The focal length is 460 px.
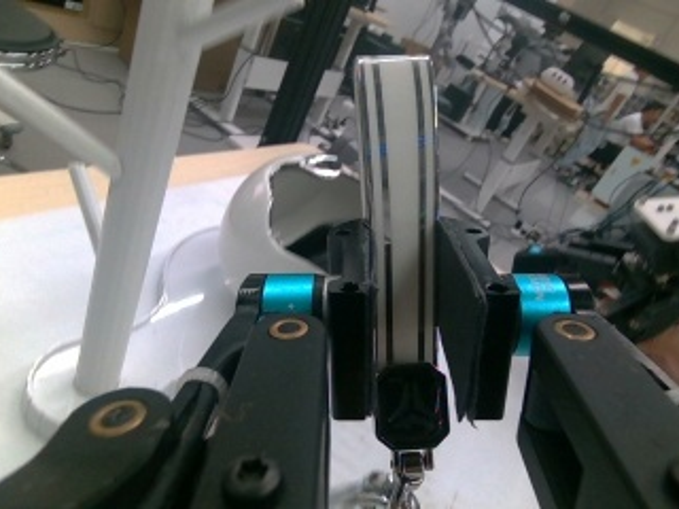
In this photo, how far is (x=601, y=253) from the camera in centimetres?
40.4

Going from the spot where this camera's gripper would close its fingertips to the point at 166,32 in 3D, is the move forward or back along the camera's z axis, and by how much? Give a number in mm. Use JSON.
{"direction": "forward", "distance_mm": 36}

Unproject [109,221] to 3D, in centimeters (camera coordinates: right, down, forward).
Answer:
(-8.9, -1.3, 18.4)

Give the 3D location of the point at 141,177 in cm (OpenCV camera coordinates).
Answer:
(-7.2, -2.8, 17.2)

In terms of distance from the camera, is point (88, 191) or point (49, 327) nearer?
point (88, 191)

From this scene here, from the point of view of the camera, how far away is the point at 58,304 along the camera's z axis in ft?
0.913

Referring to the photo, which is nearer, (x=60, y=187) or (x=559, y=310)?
(x=559, y=310)

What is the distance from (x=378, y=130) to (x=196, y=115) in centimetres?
231.0

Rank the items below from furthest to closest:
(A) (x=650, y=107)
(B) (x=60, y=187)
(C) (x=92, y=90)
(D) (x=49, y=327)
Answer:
(A) (x=650, y=107), (C) (x=92, y=90), (B) (x=60, y=187), (D) (x=49, y=327)

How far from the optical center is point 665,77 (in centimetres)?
92.6

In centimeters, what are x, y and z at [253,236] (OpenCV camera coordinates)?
(-4.9, -1.0, 26.6)

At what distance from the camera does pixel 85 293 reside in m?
0.294

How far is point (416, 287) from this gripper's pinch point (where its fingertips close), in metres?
0.009

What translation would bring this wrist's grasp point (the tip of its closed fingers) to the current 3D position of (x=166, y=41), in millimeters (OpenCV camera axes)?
(-71, -76, 37)

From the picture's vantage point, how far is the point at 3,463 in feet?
0.664

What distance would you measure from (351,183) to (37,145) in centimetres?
157.9

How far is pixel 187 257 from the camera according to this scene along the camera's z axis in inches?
13.43

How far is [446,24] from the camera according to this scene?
368.1 centimetres

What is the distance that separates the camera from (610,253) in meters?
0.399

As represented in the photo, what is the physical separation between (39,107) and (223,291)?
0.195 meters

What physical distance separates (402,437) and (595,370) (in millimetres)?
48

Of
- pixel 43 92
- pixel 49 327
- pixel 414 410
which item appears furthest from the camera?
pixel 43 92

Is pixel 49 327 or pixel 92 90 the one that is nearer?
pixel 49 327

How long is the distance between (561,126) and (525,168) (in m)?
0.464

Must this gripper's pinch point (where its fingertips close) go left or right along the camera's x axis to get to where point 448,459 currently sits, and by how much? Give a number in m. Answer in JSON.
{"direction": "right", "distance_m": 0.057}

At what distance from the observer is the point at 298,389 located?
6.1 centimetres
